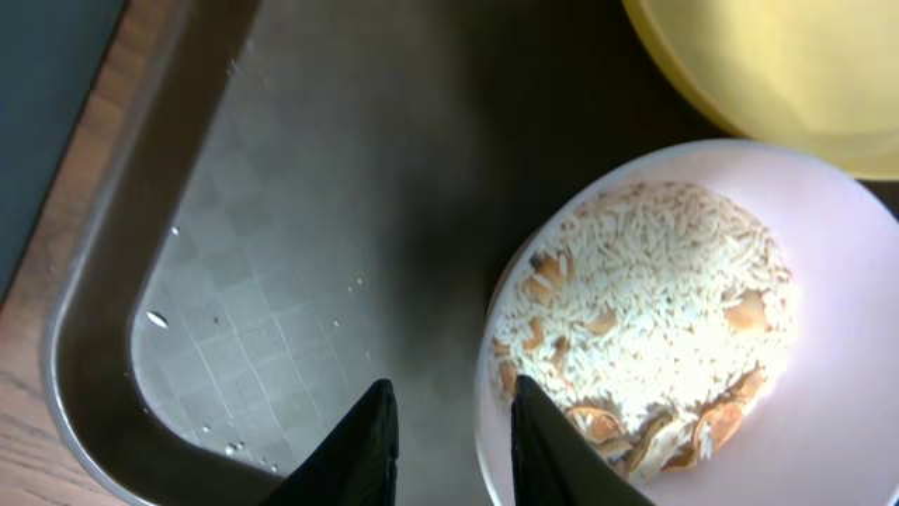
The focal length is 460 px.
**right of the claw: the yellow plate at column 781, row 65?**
Yep.

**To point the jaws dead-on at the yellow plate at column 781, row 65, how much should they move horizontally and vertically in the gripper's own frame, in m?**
Right: 0.11 meters, up: 0.07 meters.

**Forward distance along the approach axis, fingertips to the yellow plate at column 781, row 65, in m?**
0.09 meters.

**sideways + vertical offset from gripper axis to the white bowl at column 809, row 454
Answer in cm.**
Right: 11 centimeters, down: 4 centimeters.

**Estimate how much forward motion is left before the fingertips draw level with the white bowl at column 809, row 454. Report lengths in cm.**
3 centimeters.

